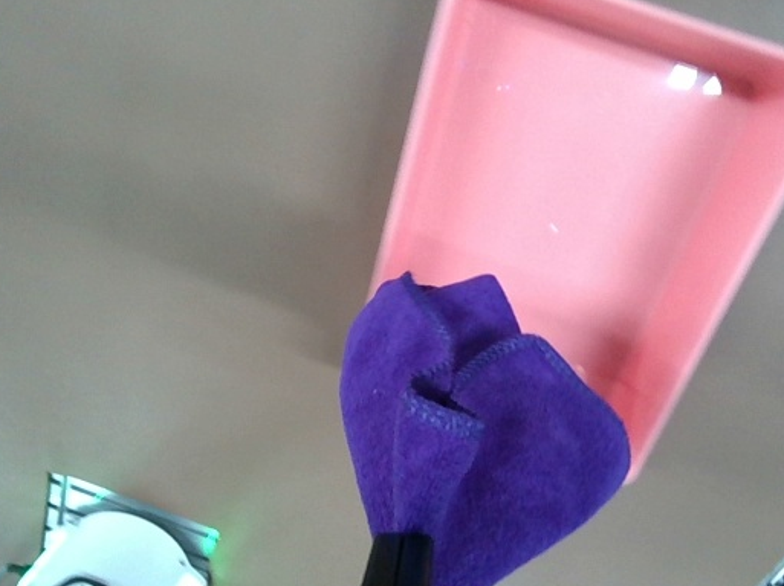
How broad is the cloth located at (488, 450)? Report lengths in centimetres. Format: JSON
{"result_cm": 9.5}
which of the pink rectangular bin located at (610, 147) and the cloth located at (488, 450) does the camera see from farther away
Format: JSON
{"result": "pink rectangular bin"}
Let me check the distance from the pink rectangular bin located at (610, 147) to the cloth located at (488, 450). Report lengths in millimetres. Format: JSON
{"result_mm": 364}
